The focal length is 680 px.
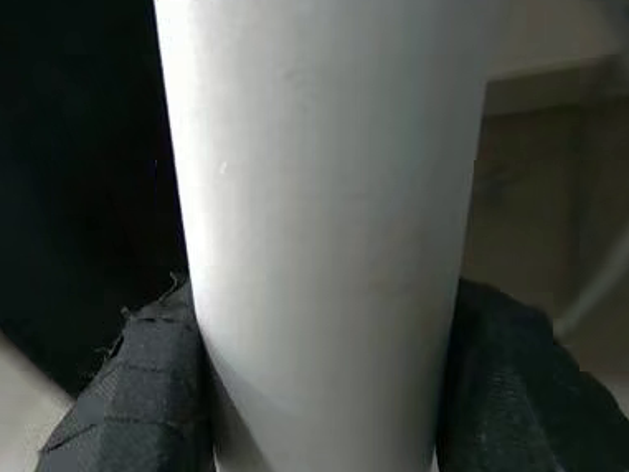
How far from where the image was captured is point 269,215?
67 millimetres

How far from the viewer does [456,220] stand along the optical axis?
0.07m

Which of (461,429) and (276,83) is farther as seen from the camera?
(461,429)

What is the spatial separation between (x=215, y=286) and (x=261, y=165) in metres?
0.02

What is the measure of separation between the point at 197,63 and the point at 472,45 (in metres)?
0.03

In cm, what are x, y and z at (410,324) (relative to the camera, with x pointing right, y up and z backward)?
(1.0, -1.0, -7.4)

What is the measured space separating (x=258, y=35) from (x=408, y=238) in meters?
0.03

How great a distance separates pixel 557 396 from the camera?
0.223ft

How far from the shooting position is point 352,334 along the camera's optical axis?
7.2 centimetres

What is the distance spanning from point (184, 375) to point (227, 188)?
0.02 metres

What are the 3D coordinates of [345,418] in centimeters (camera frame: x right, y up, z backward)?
(0.4, -2.1, -7.8)

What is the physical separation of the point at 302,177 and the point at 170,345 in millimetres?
29

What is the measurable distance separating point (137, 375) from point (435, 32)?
0.05 metres

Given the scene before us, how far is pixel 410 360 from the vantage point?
0.253 feet

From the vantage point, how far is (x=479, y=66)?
0.223ft

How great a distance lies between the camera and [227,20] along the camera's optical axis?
6.1 cm

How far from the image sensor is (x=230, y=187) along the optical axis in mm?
67

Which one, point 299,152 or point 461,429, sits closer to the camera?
point 299,152

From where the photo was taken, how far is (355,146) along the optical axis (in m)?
0.06

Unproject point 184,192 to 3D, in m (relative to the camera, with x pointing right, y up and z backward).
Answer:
(-0.014, 0.005, -0.074)

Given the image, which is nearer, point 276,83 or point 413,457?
point 276,83
